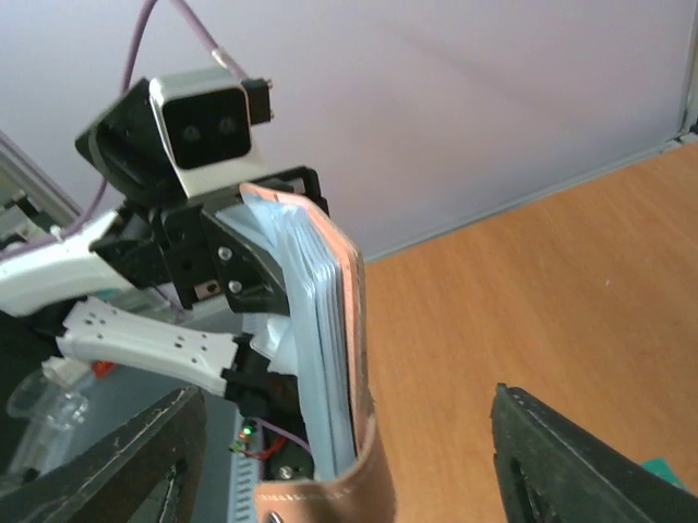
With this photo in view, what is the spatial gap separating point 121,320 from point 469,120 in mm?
578

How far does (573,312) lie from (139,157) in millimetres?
536

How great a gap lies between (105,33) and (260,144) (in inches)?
9.62

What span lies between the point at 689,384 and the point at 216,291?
50.2 cm

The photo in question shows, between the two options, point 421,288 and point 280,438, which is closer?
point 280,438

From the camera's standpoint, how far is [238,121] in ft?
0.72

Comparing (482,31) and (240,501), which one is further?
(482,31)

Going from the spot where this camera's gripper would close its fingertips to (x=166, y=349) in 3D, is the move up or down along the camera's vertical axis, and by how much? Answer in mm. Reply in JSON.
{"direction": "down", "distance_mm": 71}

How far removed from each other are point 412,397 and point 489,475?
5.20 inches

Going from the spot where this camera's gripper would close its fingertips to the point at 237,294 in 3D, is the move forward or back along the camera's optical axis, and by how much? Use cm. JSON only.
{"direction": "forward", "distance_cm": 14.1}

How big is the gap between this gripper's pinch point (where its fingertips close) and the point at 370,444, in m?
0.03

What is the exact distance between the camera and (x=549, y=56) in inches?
24.87

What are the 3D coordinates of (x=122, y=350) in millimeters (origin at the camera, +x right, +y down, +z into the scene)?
(-252, 104, 480)

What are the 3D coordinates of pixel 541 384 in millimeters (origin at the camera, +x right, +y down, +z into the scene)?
(236, 152, 515)

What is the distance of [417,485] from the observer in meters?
0.49

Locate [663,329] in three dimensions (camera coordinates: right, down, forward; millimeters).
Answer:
(378, 85, 504)

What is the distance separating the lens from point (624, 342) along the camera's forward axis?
1.673ft

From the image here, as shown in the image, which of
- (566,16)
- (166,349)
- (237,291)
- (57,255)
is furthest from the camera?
(566,16)

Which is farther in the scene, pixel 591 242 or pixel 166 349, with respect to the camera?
pixel 591 242

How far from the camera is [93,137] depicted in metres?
0.27

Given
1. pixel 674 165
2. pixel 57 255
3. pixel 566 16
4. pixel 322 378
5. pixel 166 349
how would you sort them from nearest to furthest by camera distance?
pixel 322 378
pixel 57 255
pixel 166 349
pixel 566 16
pixel 674 165

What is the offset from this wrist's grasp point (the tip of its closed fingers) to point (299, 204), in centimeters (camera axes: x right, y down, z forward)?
(-1.8, -5.4, 6.8)

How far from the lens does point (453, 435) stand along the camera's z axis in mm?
512

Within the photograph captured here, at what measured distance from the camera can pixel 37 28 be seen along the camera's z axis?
21.25 inches

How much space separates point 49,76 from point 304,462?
619 millimetres

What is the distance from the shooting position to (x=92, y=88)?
59.3cm

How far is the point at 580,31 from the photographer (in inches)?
24.13
